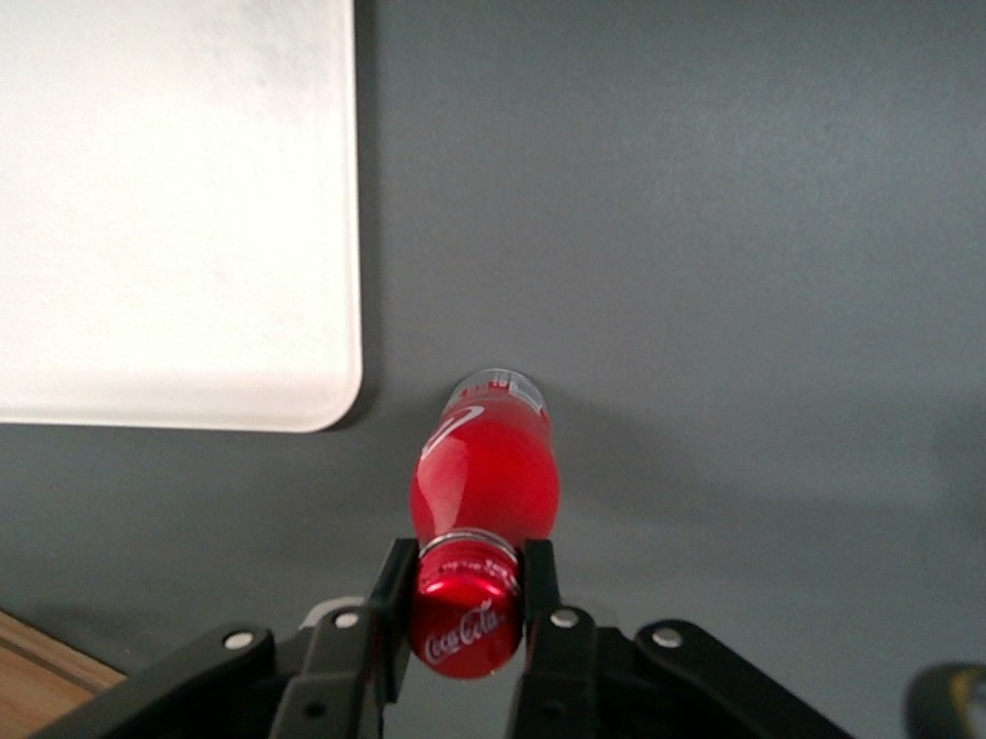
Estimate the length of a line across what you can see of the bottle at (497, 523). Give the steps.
Physical size ≈ 4.1 cm
Endpoints: (413, 523), (551, 524)
Apparent size = √((551 − 413)² + (524 − 523)²) = 138 px
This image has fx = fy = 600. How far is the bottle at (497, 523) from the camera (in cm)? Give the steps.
Distance = focal length × physical size / apparent size = 600 × 4.1 / 138 = 17.8 cm
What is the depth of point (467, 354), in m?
0.31
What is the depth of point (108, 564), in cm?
33.5
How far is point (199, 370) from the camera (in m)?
0.31
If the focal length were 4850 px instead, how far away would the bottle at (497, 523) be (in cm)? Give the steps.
Distance = focal length × physical size / apparent size = 4850 × 4.1 / 138 = 144.1 cm
